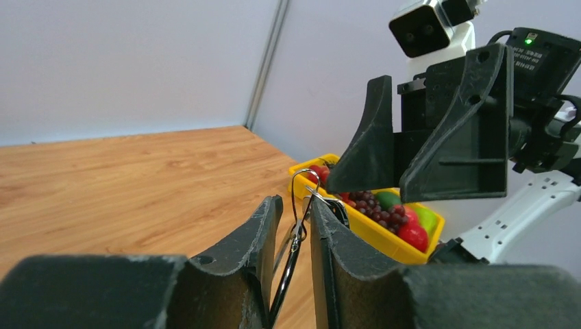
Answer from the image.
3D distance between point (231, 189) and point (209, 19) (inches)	18
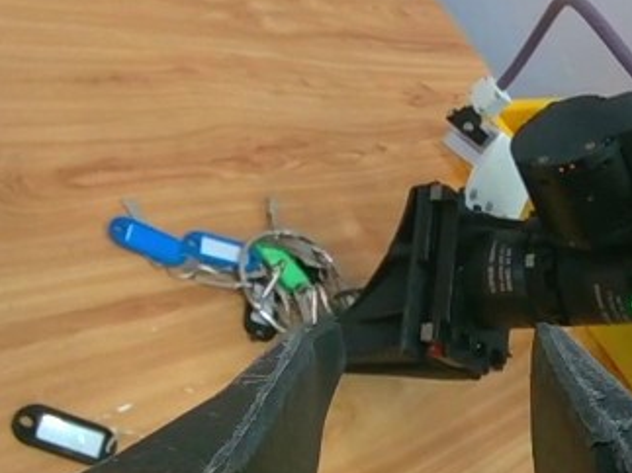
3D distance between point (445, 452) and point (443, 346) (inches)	5
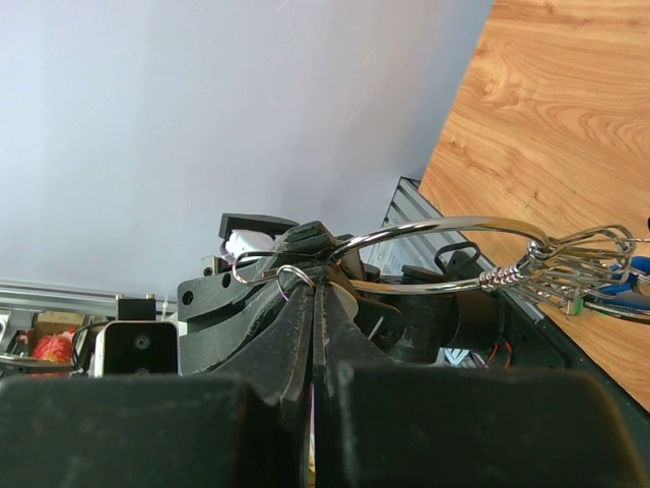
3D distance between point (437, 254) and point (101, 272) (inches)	20
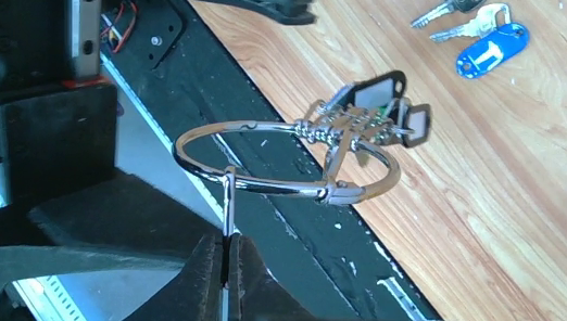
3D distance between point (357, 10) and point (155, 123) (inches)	10
